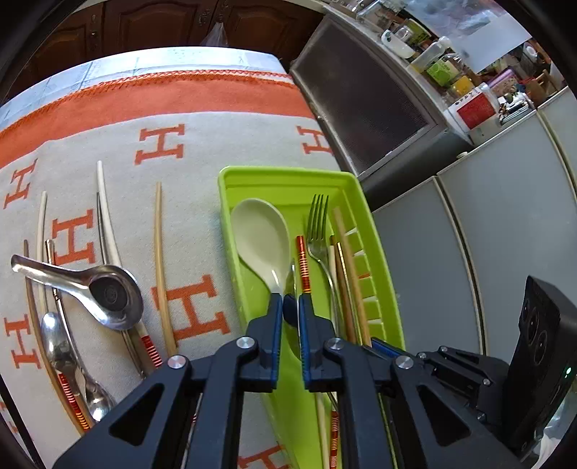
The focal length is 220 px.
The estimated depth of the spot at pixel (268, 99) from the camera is 239 mm.
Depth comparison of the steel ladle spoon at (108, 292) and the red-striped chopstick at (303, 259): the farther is the red-striped chopstick.
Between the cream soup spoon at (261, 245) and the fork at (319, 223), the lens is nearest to the cream soup spoon.
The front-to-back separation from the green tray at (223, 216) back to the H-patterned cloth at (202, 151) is 54 mm.
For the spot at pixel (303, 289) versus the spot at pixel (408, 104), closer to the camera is the spot at pixel (303, 289).
